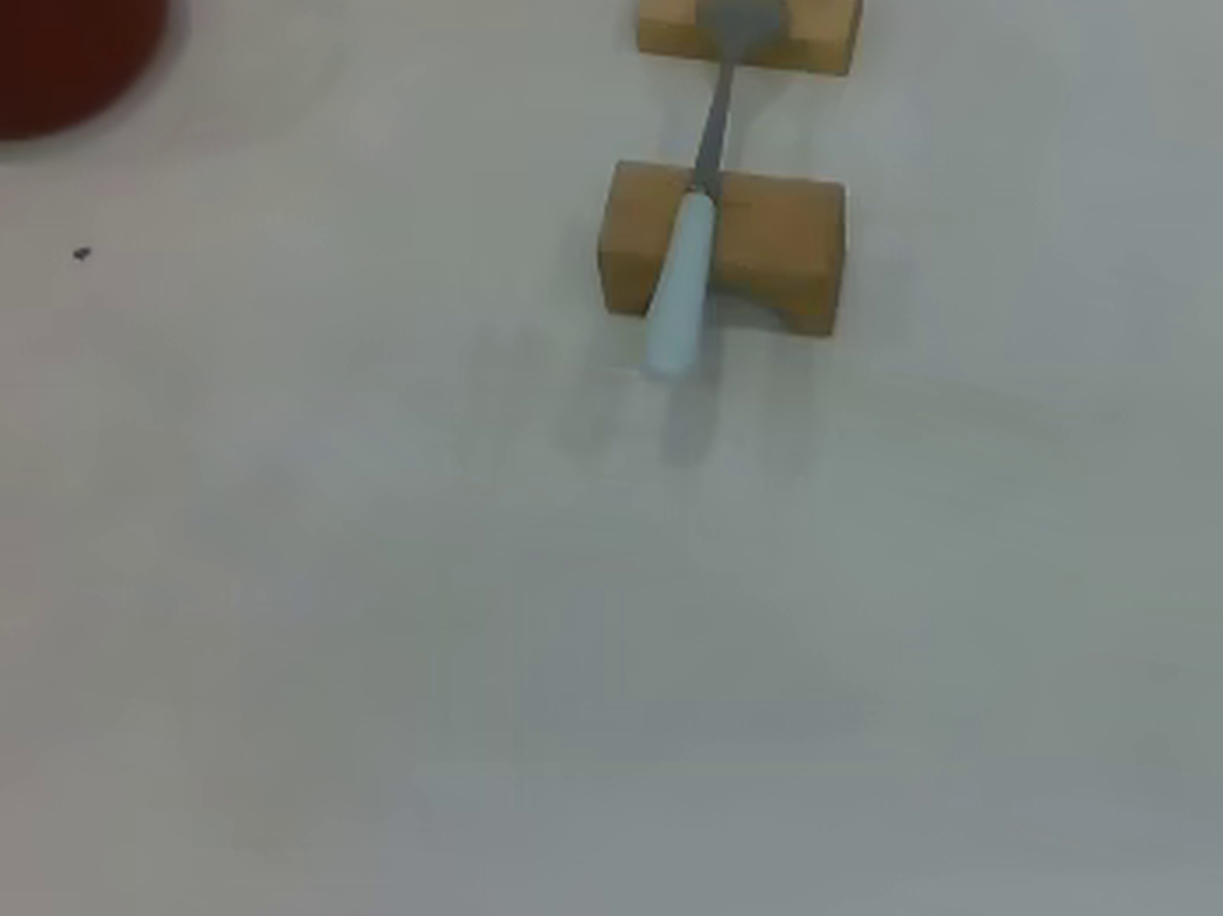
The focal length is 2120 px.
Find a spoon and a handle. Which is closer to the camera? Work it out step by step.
Spoon: pixel (742, 22), depth: about 59.7 cm
Handle: pixel (679, 302), depth: about 51.1 cm
Depths: 51.1 < 59.7
Closer to the camera: handle
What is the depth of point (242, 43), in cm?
60.8
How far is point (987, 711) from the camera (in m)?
0.51
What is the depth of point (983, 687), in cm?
51.3
